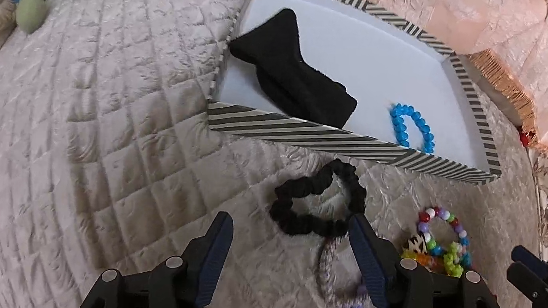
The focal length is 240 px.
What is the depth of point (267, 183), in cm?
15.7
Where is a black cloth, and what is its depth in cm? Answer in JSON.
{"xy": [300, 90], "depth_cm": 15.2}
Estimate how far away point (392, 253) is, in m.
0.080
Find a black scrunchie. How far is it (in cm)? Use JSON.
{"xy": [293, 224], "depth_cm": 14.4}
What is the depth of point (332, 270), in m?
0.144
